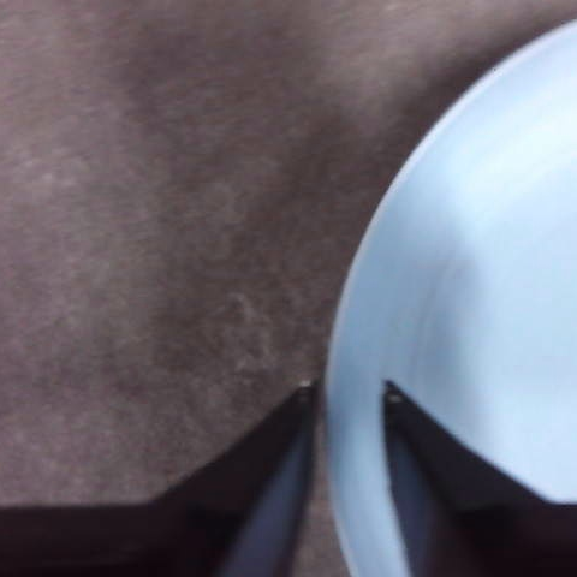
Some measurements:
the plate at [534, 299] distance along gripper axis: 3.5 centimetres.
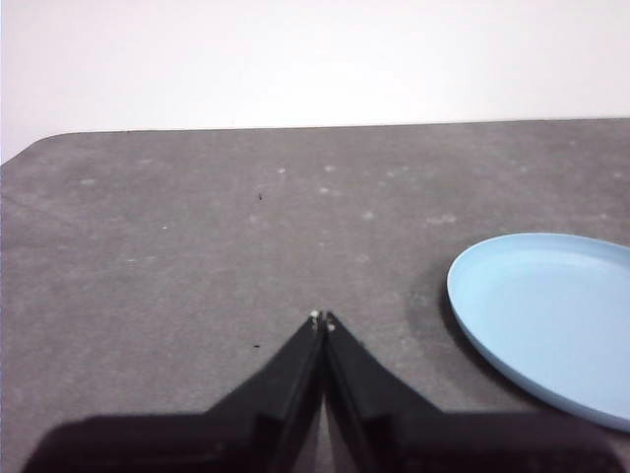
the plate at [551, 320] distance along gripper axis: 17.1 centimetres.
